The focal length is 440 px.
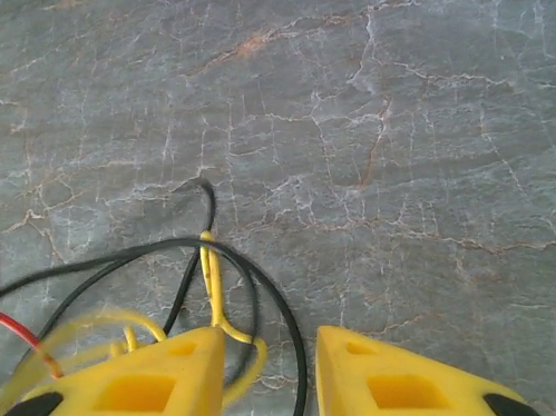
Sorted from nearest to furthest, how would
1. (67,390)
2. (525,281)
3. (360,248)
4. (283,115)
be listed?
(67,390)
(525,281)
(360,248)
(283,115)

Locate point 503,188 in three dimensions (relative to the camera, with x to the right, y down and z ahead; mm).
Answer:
(82, -7, 159)

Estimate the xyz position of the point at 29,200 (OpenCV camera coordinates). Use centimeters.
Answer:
(-13.9, -0.4, 23.9)

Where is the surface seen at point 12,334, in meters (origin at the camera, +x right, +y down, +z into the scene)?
(-0.129, 0.061, 0.210)

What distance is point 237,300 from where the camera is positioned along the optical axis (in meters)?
0.178

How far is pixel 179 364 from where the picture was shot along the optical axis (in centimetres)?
7.4

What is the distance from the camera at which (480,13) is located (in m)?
0.185

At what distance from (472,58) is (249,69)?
0.104m

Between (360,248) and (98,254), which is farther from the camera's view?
(98,254)

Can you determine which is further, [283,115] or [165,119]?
[165,119]

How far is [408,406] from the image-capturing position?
0.248ft

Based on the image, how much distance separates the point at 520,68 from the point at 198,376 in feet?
0.559

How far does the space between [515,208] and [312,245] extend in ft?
0.245

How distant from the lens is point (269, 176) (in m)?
0.193

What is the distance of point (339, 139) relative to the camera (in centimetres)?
18.8

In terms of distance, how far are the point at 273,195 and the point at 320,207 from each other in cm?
2.2

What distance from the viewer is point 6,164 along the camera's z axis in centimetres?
25.7

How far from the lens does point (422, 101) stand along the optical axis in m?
0.180

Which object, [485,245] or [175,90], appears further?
[175,90]

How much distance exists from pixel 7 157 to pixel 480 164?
259mm

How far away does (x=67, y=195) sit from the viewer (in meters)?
0.230

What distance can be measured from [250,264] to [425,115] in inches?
3.73

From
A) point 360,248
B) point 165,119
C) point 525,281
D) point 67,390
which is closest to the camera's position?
point 67,390
